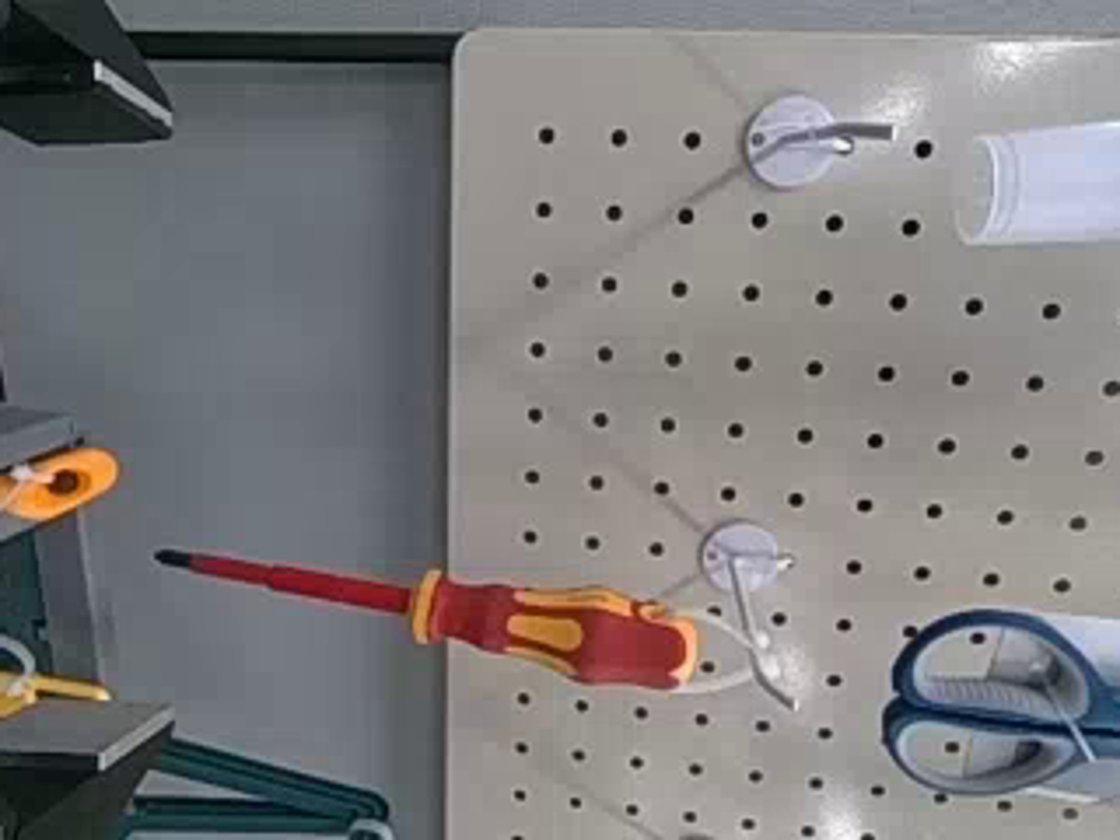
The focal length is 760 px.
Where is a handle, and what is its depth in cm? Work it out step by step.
Position in the image: (607, 638)
Edge pixels: (413, 616), (698, 646)
Apparent size = √((698 - 413)² + (646 - 616)²) = 287 px
Real size ≈ 9.8 cm
Depth = focal length × real size / apparent size = 760 × 9.8 / 287 = 26.0 cm
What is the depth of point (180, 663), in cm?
44.1
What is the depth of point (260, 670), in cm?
43.4
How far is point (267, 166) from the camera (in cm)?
35.8
